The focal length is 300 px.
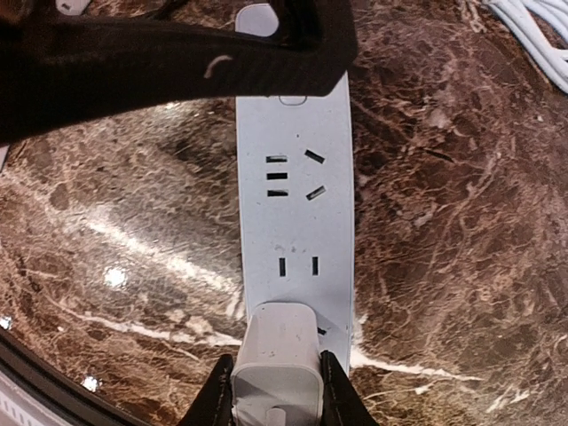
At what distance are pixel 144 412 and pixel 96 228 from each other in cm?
12.7

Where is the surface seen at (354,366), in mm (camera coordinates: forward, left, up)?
(151, -44, -85)

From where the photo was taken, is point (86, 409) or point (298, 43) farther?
point (86, 409)

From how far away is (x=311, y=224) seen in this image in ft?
0.37

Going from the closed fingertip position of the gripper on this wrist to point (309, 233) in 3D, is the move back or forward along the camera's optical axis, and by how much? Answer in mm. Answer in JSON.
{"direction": "forward", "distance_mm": 20}

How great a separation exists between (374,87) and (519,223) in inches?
4.53

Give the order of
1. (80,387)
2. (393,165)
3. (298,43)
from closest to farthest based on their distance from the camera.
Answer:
(298,43), (393,165), (80,387)

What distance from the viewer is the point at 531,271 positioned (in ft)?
0.46

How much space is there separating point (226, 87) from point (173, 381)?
0.569 ft

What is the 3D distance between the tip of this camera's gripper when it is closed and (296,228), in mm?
51

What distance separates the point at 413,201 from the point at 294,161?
0.224 ft

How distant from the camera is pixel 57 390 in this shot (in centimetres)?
16.6

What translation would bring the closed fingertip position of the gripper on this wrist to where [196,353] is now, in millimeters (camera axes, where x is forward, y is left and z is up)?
(60, 45, -26)

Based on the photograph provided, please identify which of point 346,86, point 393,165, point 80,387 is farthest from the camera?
point 80,387

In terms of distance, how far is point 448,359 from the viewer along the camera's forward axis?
0.15m

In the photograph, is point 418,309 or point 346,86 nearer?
point 346,86

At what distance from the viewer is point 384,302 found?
5.74 inches

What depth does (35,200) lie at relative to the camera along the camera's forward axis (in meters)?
0.15

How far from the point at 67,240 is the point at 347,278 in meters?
0.16

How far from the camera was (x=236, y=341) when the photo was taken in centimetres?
15.2

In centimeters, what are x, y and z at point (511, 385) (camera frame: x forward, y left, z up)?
(15.0, -17.1, -12.5)

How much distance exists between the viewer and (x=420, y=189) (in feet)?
0.45

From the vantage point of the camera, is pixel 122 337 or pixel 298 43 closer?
pixel 298 43

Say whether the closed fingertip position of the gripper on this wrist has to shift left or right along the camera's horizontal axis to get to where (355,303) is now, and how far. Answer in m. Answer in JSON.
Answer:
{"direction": "right", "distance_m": 0.040}

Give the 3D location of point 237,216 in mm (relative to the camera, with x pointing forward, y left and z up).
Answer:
(144, 18, -1)

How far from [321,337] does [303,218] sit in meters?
0.05

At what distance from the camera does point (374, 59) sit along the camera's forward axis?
5.19 inches
